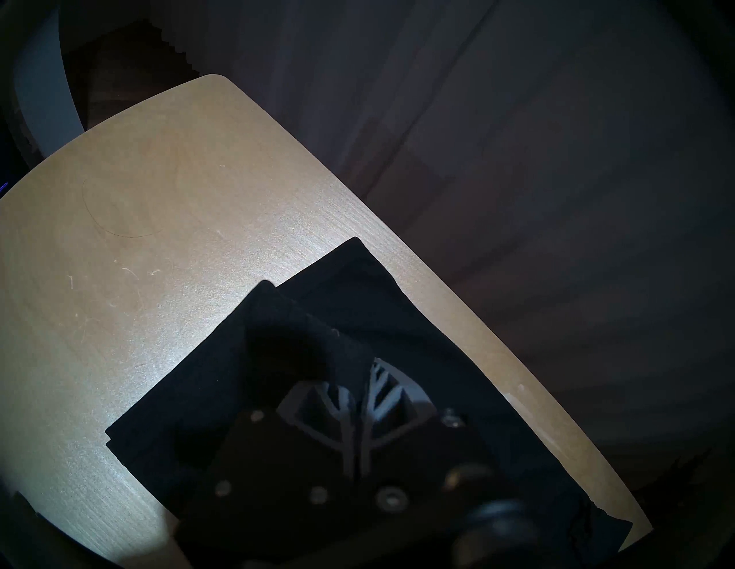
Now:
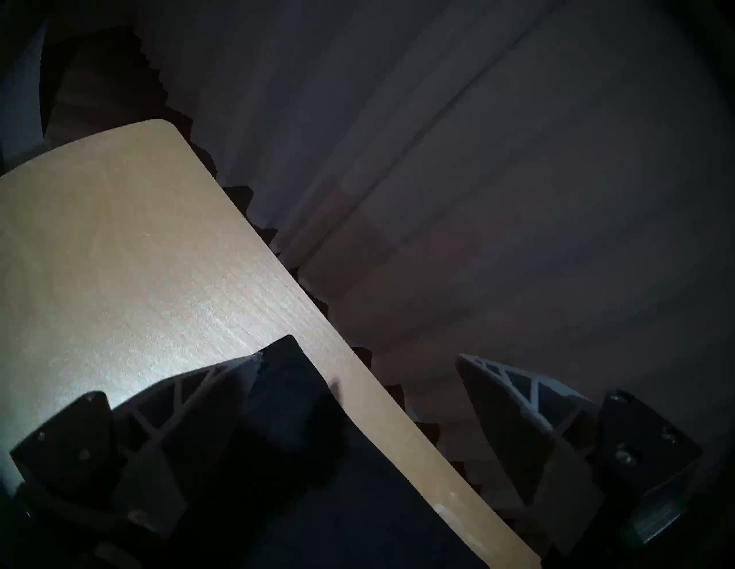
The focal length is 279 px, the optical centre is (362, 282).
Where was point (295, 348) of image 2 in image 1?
[361, 248]
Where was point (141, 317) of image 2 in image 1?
[230, 230]
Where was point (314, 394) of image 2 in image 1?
[382, 285]
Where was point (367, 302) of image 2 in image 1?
[423, 242]
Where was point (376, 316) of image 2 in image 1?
[434, 255]
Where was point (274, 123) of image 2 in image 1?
[308, 76]
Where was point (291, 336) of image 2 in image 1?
[356, 238]
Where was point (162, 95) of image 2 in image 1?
[195, 76]
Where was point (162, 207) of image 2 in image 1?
[231, 143]
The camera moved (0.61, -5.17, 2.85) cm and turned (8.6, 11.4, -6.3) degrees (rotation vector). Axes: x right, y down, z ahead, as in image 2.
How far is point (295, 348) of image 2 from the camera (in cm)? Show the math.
In image 1: (361, 248)
Lens distortion: small
With the camera's turn undone = (361, 248) rotated by (-8.6, -11.4, 6.3) degrees = (306, 287)
Shift in y = 287 - 348 = -61 px
Pixels from centre = 287 - 282 = 5 px
Depth = (focal length * move down - pixels from centre * move ahead) / shift = (279 * (-5.17) - 5 * 2.85) / (-61) = (-1442.43 - 14.25) / (-61) = -1456.68 / (-61) = 23.9 cm
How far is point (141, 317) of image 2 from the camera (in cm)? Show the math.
In image 1: (230, 230)
Lens distortion: too large to triangulate
Estimated depth ≈ 18.6 cm
